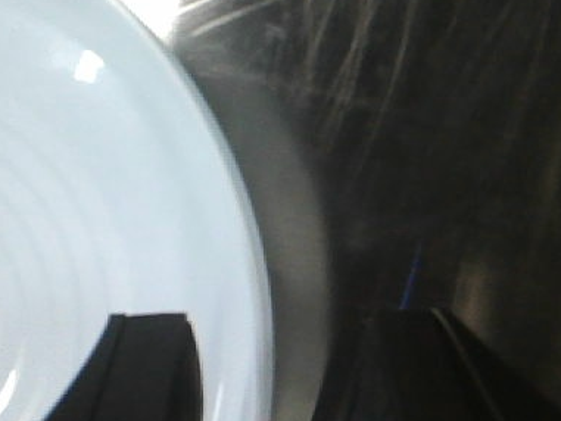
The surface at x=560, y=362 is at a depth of 14.6cm.
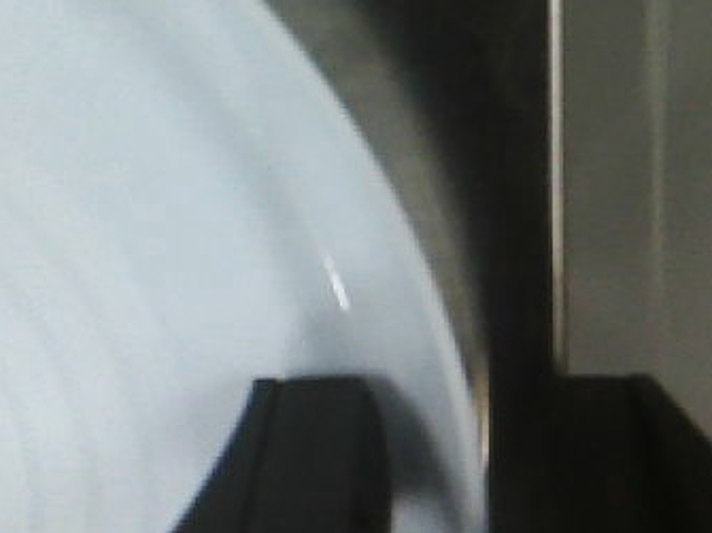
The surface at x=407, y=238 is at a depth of 10.7cm.
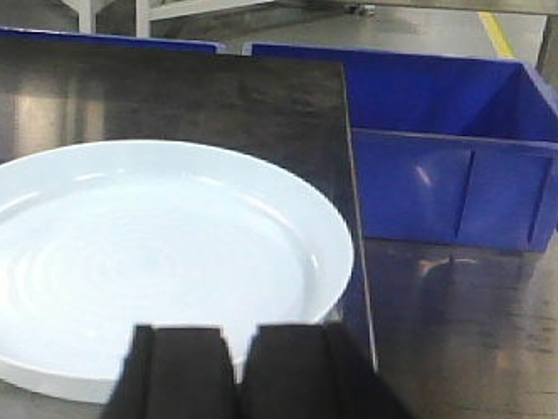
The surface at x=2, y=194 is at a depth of 39.1cm.
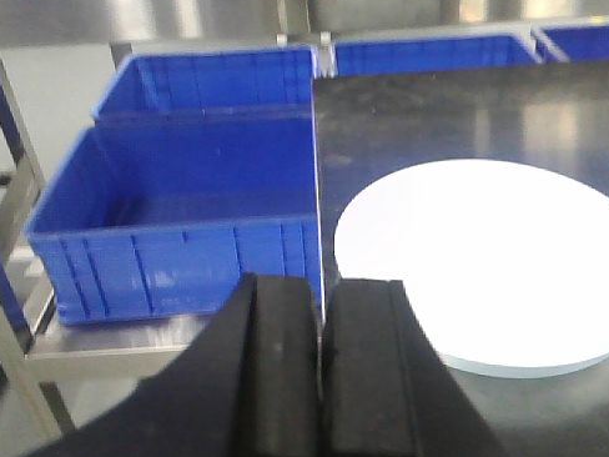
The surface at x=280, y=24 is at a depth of 59.1cm.
